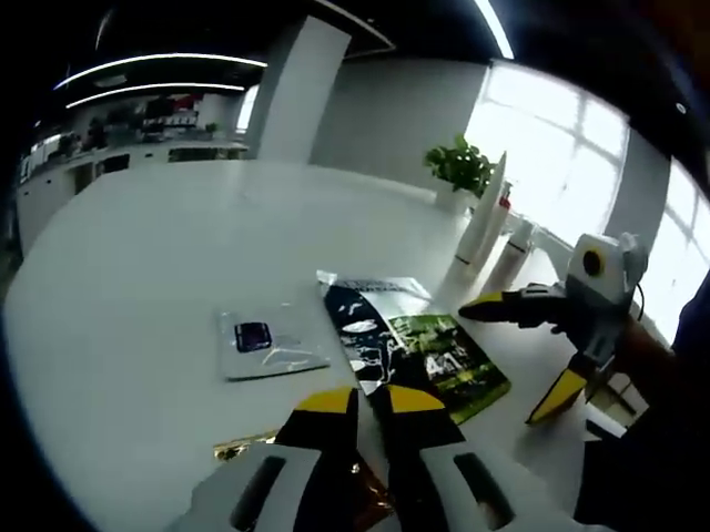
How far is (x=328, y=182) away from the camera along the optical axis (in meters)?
0.693

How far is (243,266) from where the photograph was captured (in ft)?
0.615

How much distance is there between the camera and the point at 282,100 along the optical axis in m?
1.880

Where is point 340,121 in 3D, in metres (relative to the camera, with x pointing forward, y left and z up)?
(2.658, 0.352, 2.138)

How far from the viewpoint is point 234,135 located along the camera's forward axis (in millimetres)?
3039

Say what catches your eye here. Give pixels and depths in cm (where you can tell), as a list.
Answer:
- black-and-green sachet [427,357]: 15.9 cm
- silvery sachet [371,286]: 22.2 cm
- potted green plant [460,165]: 84.7 cm
- blue label [266,344]: 12.9 cm
- gold foil packet [239,450]
- round white table [166,243]: 17.4 cm

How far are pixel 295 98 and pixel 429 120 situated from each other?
1.502 m

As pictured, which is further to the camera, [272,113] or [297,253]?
[272,113]

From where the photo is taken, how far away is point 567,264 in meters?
1.565

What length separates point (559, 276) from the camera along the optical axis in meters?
1.628

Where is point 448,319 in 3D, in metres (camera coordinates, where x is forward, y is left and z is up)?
(0.209, -0.078, -0.039)

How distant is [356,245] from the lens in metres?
0.300

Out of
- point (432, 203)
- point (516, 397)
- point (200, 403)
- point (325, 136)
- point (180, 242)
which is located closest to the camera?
point (200, 403)

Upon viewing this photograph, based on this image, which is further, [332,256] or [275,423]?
[332,256]

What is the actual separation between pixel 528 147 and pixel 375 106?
1.838 m

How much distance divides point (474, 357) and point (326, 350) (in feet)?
0.392

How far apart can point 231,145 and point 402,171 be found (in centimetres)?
187.0

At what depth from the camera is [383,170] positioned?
98.37 inches
